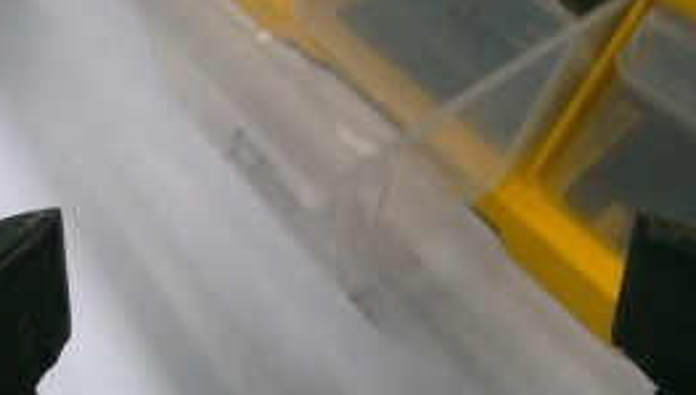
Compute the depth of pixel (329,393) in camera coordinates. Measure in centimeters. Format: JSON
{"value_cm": 19.0}
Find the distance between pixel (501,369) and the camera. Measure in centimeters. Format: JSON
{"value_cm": 20.2}
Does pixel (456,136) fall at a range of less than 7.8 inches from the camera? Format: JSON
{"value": true}
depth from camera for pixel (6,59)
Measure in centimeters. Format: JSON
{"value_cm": 25.1}
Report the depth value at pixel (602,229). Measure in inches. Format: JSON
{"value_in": 7.9}
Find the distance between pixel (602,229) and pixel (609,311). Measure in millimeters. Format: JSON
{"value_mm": 27}
